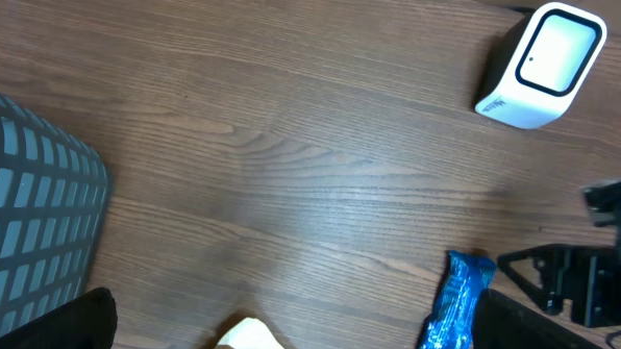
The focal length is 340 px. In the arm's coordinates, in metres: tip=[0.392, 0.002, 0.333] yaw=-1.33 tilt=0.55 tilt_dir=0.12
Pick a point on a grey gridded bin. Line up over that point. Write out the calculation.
Grey gridded bin: at (31, 176)
Where the gripper would land: (269, 238)
Error right in the picture ≈ -0.175 m
Error up in the picture ≈ 0.053 m
Picture right, in the arm's axes = (cos(yaw), sin(yaw)) = (cos(-1.33), sin(-1.33)) = (0.238, -0.971)
Picture up, in the arm's axes = (-sin(yaw), cos(yaw)) = (0.971, 0.238)
Move = error right · picture right + error up · picture up = -0.175 · (0.238, -0.971) + 0.053 · (0.971, 0.238) = (0.010, 0.183) m
Goal = tip + move = (0.392, 0.002) + (0.010, 0.183) = (0.402, 0.185) m
Length of the move = √(0.010² + 0.183²) = 0.183 m
Already lined up (within 0.02 m)? 0.183 ≥ 0.02, so no
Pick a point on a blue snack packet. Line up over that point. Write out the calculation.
Blue snack packet: at (446, 343)
Where the gripper would land: (269, 238)
Error right in the picture ≈ 0.227 m
Error up in the picture ≈ -0.132 m
Picture right, in the arm's axes = (cos(yaw), sin(yaw)) = (cos(-1.33), sin(-1.33)) = (0.238, -0.971)
Picture up, in the arm's axes = (-sin(yaw), cos(yaw)) = (0.971, 0.238)
Move = error right · picture right + error up · picture up = 0.227 · (0.238, -0.971) + (-0.132) · (0.971, 0.238) = (-0.074, -0.252) m
Goal = tip + move = (0.392, 0.002) + (-0.074, -0.252) = (0.318, -0.250) m
Length of the move = √((-0.074)² + (-0.252)²) = 0.263 m
Already lined up (within 0.02 m)? 0.263 ≥ 0.02, so no
